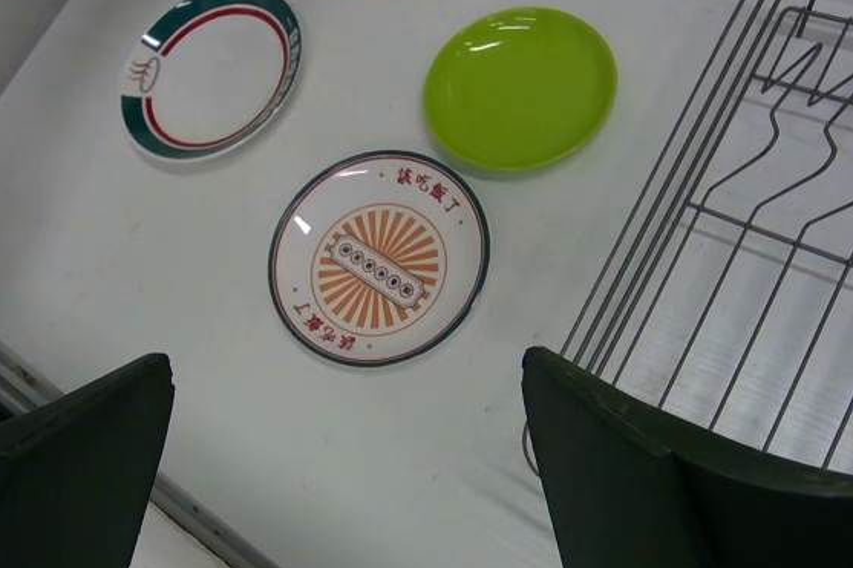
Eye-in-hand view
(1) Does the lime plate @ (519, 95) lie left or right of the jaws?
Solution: Right.
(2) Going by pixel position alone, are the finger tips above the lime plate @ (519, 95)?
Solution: No.
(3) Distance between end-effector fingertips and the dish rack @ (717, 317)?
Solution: 35 centimeters.
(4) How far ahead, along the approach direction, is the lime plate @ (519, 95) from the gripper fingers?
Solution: 35 centimeters.
